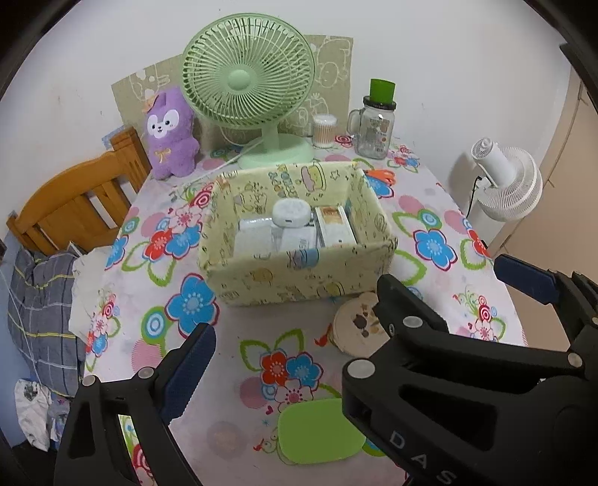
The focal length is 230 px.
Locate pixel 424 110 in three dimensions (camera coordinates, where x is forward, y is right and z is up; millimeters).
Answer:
(496, 361, 446)

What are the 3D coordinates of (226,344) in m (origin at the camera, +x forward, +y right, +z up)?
(0.254, -0.091, -0.099)

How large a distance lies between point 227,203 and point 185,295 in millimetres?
143

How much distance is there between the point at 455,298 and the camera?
27.6 centimetres

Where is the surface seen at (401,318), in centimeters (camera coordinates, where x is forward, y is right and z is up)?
(8.0, 3.8, -2.2)

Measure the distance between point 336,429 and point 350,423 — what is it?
1.5 cm

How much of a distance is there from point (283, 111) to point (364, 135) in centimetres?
20.4

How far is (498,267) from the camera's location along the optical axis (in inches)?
4.72

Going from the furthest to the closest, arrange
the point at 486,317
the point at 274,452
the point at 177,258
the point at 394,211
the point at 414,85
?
the point at 414,85 → the point at 394,211 → the point at 177,258 → the point at 486,317 → the point at 274,452

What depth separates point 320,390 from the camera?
0.222m

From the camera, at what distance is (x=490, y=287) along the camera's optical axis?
0.282 meters

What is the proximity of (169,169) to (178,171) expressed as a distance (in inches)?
1.01

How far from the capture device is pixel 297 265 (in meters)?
0.208

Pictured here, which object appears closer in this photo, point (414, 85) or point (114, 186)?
point (414, 85)

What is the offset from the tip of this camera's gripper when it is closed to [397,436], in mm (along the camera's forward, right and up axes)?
(-88, 25, -10)

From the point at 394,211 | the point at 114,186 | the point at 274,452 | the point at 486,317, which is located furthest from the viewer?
the point at 114,186

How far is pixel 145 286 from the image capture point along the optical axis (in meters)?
0.300

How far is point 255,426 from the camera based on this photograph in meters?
0.199

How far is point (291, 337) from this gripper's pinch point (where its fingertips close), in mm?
140

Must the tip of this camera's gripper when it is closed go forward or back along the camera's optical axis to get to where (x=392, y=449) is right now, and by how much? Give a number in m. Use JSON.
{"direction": "back", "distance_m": 0.087}

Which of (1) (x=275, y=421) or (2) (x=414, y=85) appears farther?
(2) (x=414, y=85)

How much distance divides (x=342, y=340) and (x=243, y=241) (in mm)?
175

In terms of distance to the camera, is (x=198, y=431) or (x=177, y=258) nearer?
(x=198, y=431)

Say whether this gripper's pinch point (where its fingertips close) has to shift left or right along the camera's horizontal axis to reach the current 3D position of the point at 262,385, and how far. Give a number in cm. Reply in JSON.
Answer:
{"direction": "left", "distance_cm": 4.4}

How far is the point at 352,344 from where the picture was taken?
24.4cm

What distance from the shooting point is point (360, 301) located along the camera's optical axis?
27.3cm

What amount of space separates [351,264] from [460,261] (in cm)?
22.8
